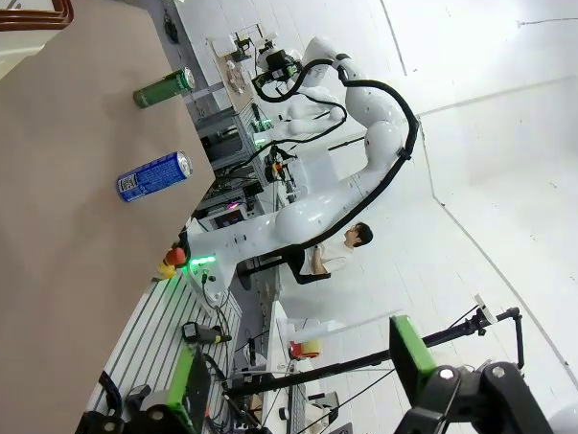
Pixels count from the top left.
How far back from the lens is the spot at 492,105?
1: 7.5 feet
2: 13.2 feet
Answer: 2
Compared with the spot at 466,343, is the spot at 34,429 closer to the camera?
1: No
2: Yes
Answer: 2
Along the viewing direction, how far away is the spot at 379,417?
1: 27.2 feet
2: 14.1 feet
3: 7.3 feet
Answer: 3
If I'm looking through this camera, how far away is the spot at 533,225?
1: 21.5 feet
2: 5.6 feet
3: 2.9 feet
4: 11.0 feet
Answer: 4
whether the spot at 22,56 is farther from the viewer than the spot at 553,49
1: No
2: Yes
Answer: 1
